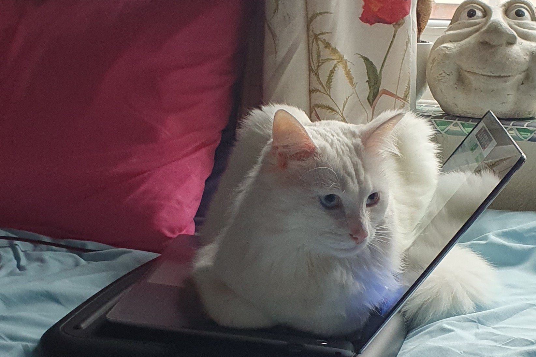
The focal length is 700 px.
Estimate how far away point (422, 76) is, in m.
1.519
